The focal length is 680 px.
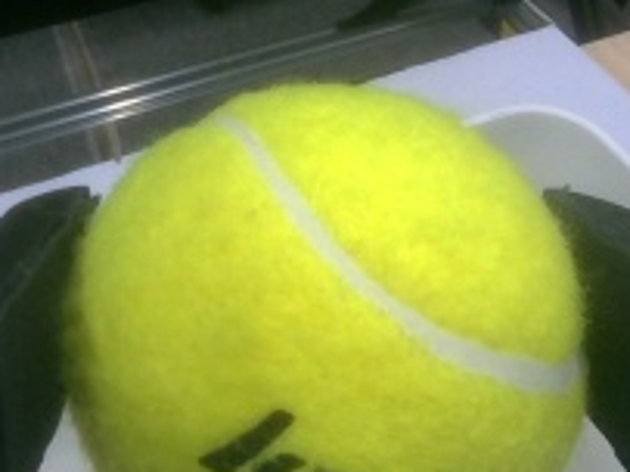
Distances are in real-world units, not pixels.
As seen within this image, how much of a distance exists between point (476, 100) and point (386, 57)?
1.11m

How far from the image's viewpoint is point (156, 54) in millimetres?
1320

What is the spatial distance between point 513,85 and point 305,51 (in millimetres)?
1046

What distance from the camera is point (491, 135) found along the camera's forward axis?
20.0 centimetres

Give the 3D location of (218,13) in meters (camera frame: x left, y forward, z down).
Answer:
(0.207, 1.405, -0.477)

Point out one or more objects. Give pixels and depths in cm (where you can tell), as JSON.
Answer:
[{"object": "yellow tennis ball", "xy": [327, 324]}, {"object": "shallow white tray", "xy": [591, 163], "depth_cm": 19.9}]

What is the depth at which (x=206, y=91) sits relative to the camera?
1.27m

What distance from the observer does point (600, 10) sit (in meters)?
1.31

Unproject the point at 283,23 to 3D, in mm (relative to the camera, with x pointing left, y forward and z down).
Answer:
(67, 1407, -453)

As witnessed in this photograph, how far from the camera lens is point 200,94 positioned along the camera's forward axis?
1267 mm

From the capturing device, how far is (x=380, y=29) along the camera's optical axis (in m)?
1.40

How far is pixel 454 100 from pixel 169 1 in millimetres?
1222

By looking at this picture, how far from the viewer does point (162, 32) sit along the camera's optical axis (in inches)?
53.39

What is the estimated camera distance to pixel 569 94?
350mm
